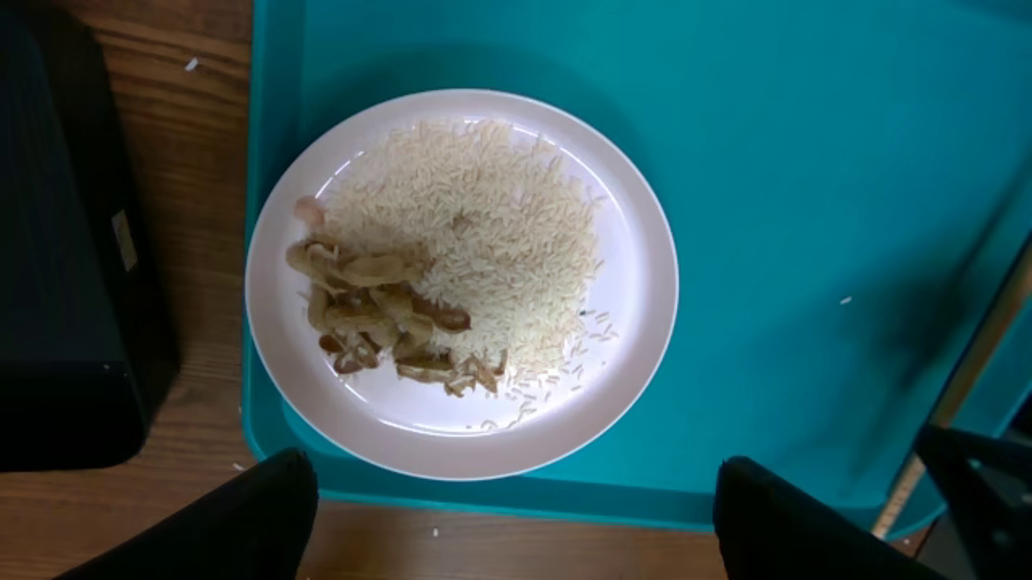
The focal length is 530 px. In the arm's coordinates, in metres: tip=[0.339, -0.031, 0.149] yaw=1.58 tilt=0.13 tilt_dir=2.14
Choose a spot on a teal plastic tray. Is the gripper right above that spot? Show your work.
Teal plastic tray: at (818, 121)
Where the gripper would land: (480, 247)
Gap right in the picture ≈ 0.149 m
Gap up in the picture ≈ 0.051 m
Picture right, in the arm's axes = (cos(yaw), sin(yaw)) = (cos(1.58), sin(1.58)) = (-0.009, 1.000)
Picture up, in the arm's axes = (-sin(yaw), cos(yaw)) = (-1.000, -0.009)
Move = gap right · picture right + gap up · picture up = 0.149 · (-0.009, 1.000) + 0.051 · (-1.000, -0.009) = (-0.052, 0.149) m
New position = tip + move = (0.339, -0.031) + (-0.052, 0.149) = (0.287, 0.118) m
Length of the move = √((-0.052)² + 0.149²) = 0.158 m
Lined up (within 0.02 m)? 0.158 ≥ 0.02, so no
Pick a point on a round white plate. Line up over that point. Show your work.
Round white plate: at (431, 435)
Where the gripper would land: (480, 247)
Gap right in the picture ≈ -0.027 m
Gap up in the picture ≈ -0.104 m
Picture right, in the arm's axes = (cos(yaw), sin(yaw)) = (cos(1.58), sin(1.58)) = (-0.009, 1.000)
Picture up, in the arm's axes = (-sin(yaw), cos(yaw)) = (-1.000, -0.009)
Move = gap right · picture right + gap up · picture up = -0.027 · (-0.009, 1.000) + (-0.104) · (-1.000, -0.009) = (0.104, -0.026) m
New position = tip + move = (0.339, -0.031) + (0.104, -0.026) = (0.443, -0.057) m
Length of the move = √(0.104² + (-0.026)²) = 0.107 m
Lined up before the move (within 0.02 m)? 0.107 ≥ 0.02, so no
